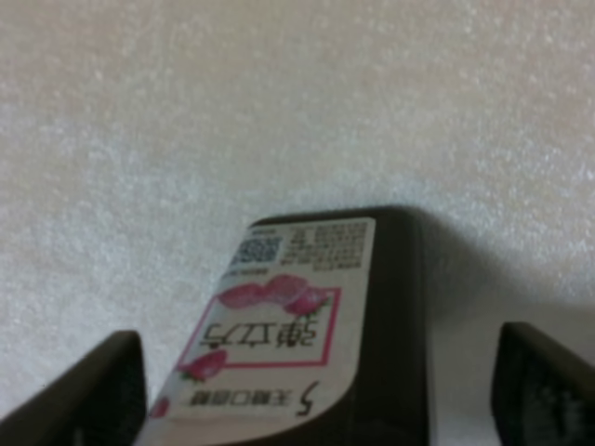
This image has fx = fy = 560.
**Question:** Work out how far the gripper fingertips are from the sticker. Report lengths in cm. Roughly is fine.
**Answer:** 4

